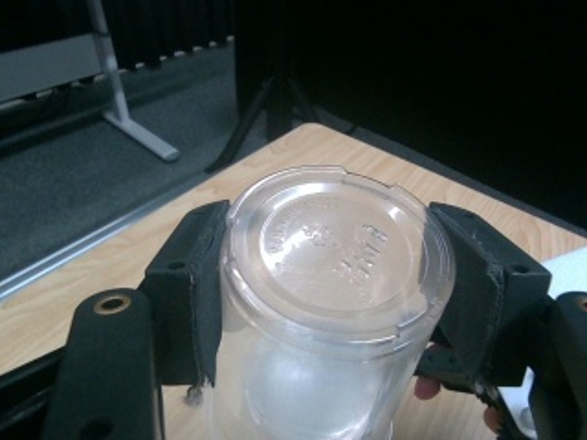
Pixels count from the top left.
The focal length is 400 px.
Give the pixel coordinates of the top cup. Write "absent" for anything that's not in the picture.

(x=334, y=275)

